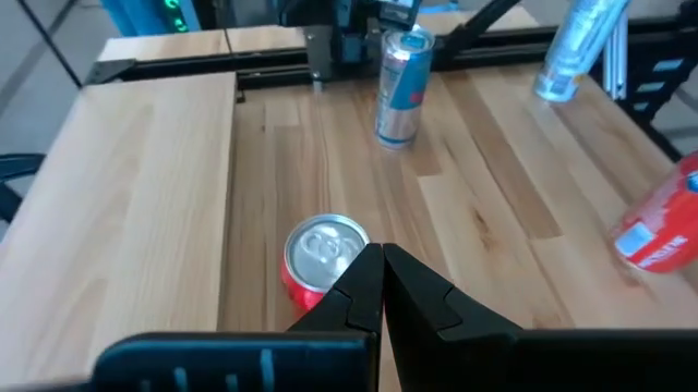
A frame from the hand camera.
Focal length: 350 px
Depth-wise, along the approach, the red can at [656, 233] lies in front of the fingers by 7.2 inches.
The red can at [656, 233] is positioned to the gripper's right.
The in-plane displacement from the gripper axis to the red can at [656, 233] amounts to 10.1 inches right and 3.1 inches down.
